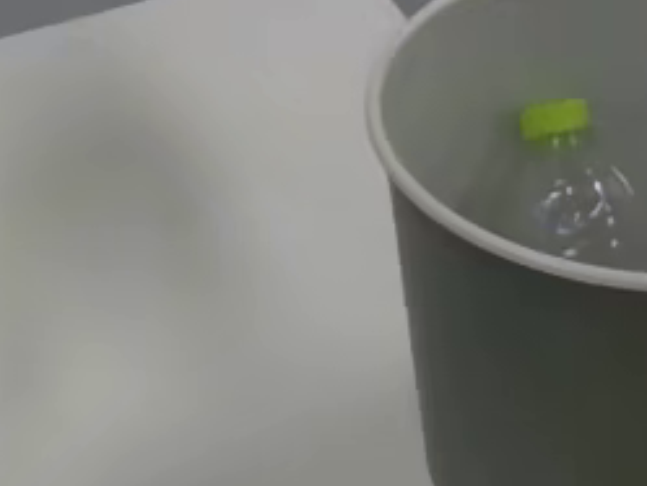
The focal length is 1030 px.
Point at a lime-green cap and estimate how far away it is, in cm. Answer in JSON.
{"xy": [554, 118], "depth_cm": 47.0}
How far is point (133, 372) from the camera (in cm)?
63.5
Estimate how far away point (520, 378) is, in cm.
39.0
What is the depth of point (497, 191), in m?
0.517
